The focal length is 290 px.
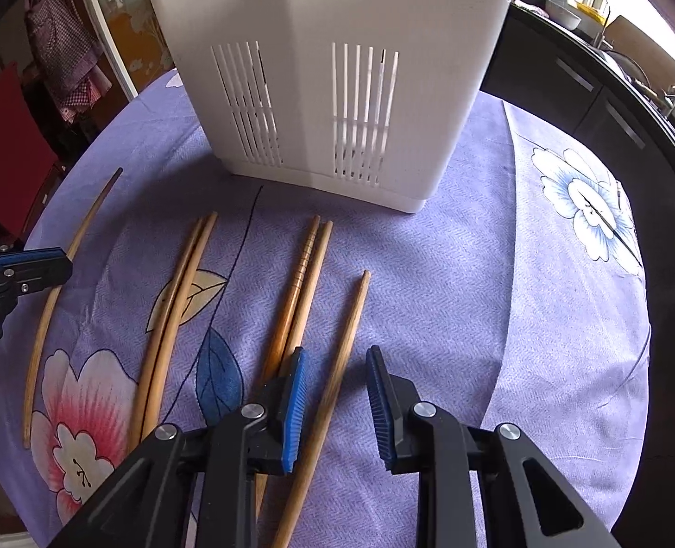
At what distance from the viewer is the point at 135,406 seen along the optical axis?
4.48 inches

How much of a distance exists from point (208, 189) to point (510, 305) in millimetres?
198

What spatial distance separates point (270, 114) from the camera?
0.386 ft

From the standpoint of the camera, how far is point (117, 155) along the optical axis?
0.197 m

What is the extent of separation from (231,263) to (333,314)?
0.062 metres

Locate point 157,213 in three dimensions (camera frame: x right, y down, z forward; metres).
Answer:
(-0.122, -0.043, 0.164)

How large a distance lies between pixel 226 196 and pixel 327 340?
10.9cm

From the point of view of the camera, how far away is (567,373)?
120 mm

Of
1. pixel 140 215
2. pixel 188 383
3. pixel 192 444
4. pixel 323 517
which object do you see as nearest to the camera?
pixel 192 444

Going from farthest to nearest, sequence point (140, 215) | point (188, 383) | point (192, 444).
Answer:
point (140, 215) > point (188, 383) > point (192, 444)

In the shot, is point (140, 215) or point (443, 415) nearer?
point (443, 415)

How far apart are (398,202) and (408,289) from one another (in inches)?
1.94

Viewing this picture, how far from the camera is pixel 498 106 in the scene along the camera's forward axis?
0.733 feet

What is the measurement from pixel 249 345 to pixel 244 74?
0.127 m

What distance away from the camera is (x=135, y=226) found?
16.0 centimetres

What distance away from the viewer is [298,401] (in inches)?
3.54

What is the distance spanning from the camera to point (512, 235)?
0.157m

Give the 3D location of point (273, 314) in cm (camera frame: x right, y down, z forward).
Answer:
(-3.2, 2.0, 13.7)

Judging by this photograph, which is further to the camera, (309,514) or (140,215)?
(140,215)

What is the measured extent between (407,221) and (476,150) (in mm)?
100

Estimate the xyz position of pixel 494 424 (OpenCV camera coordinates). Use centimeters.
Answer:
(8.0, 7.4, 11.3)

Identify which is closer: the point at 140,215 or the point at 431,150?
the point at 431,150

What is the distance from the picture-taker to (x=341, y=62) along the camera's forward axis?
8.4cm
